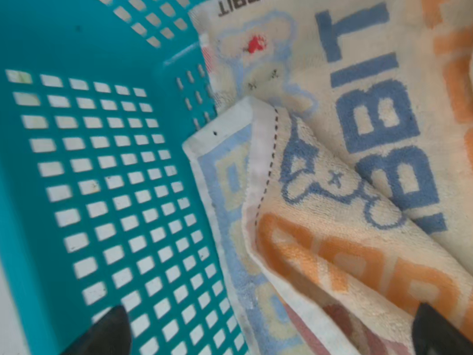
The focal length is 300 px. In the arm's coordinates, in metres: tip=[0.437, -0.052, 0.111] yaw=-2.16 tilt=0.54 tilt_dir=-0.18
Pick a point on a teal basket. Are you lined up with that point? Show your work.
Teal basket: pixel (37, 21)
Spot straight below the gripper: (298, 249)
Gap right in the image ≈ -0.117 m
Gap up in the image ≈ 0.109 m
Image right, in the arm's axes = (cos(yaw), sin(yaw)) = (cos(-2.16), sin(-2.16)) = (-0.556, -0.831)
Image up, in the arm's axes = (-sin(yaw), cos(yaw)) = (0.831, -0.556)
Move = gap right * image right + gap up * image up = -0.117 * (-0.556, -0.831) + 0.109 * (0.831, -0.556) = (0.156, 0.037) m
Goal = tip + move = (0.437, -0.052) + (0.156, 0.037) = (0.593, -0.015) m
Length of the move = sqrt(0.156^2 + 0.037^2) = 0.160 m
Lined up (within 0.02 m)? 0.160 >= 0.02, so no
